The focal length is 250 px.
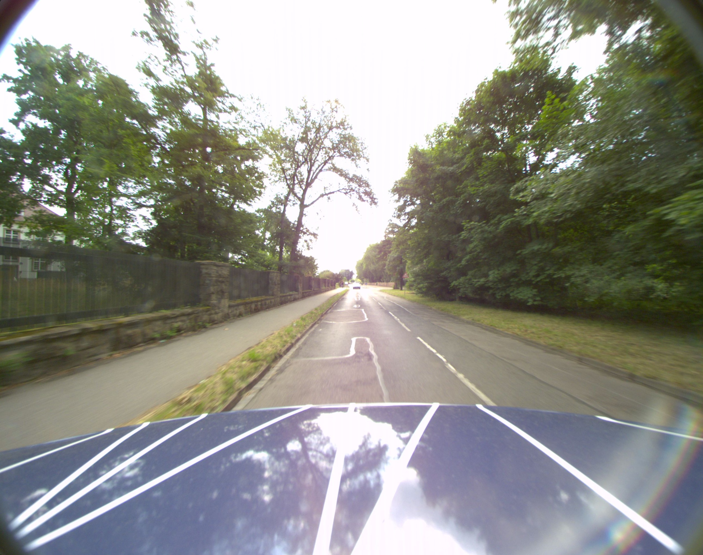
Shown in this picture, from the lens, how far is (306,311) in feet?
44.9

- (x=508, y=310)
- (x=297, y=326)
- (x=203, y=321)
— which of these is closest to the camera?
(x=203, y=321)

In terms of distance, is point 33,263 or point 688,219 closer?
point 33,263

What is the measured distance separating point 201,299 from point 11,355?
175 inches

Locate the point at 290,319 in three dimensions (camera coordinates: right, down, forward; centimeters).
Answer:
(-271, 171, 1075)

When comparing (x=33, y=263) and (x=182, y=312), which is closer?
(x=33, y=263)

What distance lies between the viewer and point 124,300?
5187mm

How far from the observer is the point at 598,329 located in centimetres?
888

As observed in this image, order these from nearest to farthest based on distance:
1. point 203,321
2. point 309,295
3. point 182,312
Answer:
point 182,312, point 203,321, point 309,295

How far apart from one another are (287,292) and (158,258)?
737cm

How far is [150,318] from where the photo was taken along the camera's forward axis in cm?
577

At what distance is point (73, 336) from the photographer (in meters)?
4.13

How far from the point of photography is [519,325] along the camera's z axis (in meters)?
9.67

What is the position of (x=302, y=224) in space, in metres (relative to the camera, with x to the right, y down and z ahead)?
(-6.09, -6.80, 29.99)

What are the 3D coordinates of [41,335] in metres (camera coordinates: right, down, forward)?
(-4.80, 0.86, 3.81)

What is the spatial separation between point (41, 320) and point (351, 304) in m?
14.9

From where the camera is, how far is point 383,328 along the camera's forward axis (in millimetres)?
9294

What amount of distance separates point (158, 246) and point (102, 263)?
8.10 metres

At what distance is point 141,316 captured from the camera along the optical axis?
5591 mm

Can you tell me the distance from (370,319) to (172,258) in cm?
1026

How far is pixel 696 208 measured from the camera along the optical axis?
13.4 ft

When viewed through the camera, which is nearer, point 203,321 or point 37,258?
point 37,258

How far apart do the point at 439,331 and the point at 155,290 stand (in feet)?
28.8
